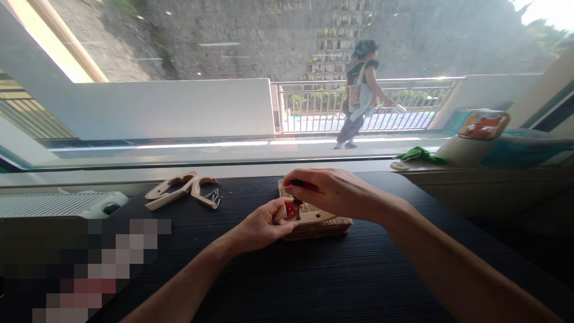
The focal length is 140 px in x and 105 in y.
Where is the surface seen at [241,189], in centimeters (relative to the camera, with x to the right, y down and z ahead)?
(-14.2, 10.2, 41.8)

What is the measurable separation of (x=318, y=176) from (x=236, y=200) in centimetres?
28.9

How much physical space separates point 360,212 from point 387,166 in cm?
46.6

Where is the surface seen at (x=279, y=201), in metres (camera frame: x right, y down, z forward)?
(-0.018, 0.087, 0.245)

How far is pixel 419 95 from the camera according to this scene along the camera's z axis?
2.706 metres

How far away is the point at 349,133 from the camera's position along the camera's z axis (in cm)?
196.7

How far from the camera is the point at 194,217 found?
321mm

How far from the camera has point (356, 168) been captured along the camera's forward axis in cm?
50.0

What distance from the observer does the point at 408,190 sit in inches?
15.03

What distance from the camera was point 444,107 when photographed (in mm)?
2989

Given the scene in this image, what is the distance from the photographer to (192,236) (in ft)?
0.914

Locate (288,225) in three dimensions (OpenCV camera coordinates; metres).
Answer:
(-0.002, 0.132, 0.228)

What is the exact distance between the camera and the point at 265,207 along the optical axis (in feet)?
0.752

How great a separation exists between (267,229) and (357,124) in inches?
78.99

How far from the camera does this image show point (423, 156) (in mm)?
530
